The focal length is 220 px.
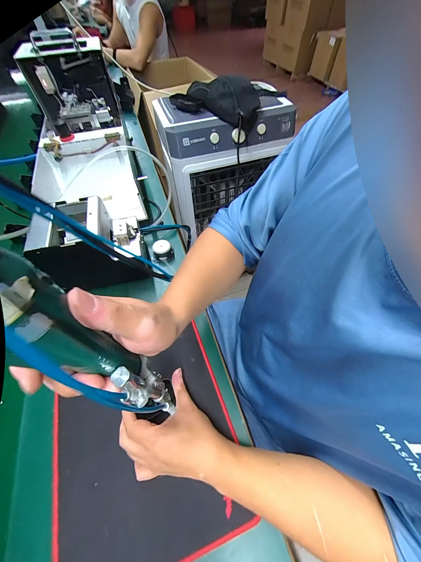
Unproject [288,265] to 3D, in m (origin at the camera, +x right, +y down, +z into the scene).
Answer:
(0.097, -0.019, 0.269)

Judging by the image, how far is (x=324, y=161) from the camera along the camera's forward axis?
8.79 inches

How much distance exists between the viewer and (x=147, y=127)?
3.006 ft

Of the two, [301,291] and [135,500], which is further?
[135,500]

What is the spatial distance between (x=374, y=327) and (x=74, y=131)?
734 mm

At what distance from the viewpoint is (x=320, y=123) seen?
0.24 meters

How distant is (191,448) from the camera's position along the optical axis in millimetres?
277

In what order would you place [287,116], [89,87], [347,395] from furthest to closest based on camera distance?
[287,116] → [89,87] → [347,395]

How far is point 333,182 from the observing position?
8.47 inches

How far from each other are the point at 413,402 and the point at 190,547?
323mm

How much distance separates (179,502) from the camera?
11.84 inches

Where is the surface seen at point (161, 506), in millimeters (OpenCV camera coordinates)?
(-67, 309, 297)

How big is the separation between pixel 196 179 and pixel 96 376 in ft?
2.16

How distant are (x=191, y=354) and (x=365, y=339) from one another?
29.1 cm

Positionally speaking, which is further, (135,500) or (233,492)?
(135,500)

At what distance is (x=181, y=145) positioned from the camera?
1.993ft

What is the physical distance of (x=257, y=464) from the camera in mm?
279

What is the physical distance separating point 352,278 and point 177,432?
0.918 ft

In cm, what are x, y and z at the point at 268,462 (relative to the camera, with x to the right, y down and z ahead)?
(7.5, 23.7, 28.2)

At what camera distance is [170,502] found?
30.0cm

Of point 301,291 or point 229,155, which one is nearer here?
point 301,291

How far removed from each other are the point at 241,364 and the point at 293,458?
19.1 centimetres

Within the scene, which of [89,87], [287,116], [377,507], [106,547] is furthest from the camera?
[287,116]
